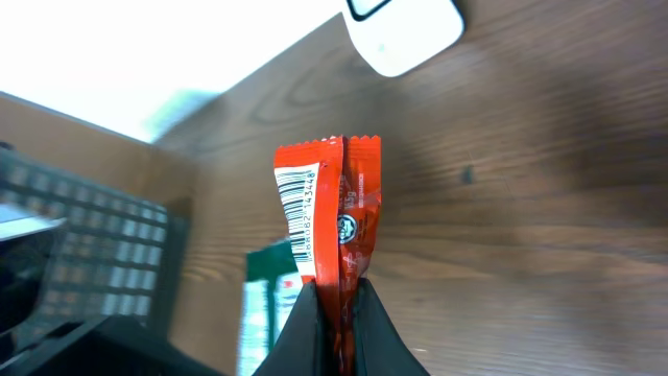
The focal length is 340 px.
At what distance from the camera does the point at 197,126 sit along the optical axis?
0.692 metres

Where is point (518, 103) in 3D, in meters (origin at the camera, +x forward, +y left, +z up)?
(0.256, -0.143, 0.063)

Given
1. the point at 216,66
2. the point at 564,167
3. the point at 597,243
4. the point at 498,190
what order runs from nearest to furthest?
the point at 597,243, the point at 564,167, the point at 498,190, the point at 216,66

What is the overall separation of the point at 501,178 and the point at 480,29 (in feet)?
0.464

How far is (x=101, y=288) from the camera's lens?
0.453 metres

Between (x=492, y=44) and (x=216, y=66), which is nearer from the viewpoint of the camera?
(x=492, y=44)

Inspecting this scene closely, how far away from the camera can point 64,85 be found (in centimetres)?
67.5

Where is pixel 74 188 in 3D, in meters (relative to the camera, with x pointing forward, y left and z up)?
(0.456, 0.348, -0.003)

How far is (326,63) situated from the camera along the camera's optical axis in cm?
44.4

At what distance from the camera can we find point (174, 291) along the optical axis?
1.763 ft

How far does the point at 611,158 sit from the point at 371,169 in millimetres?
195

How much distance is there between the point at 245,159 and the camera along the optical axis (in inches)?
20.28

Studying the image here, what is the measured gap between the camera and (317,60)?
0.460 meters

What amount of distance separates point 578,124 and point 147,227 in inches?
21.54

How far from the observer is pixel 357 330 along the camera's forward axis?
0.230ft

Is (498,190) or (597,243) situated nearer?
(597,243)

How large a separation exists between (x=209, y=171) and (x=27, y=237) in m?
0.484

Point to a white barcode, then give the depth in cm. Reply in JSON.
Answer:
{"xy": [301, 215], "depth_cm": 9.5}
